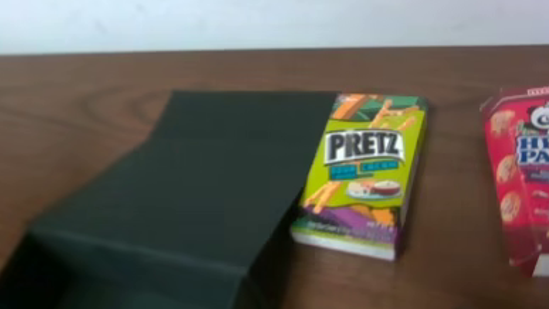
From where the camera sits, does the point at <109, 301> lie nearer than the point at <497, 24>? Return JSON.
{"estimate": true}
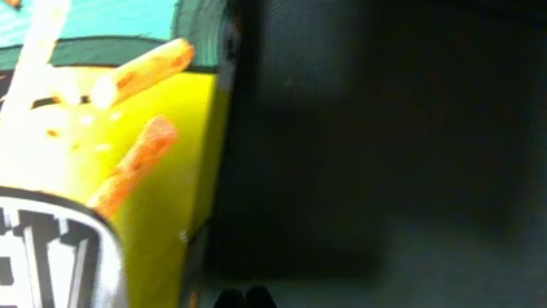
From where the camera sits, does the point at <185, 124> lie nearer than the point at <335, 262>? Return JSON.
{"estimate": true}
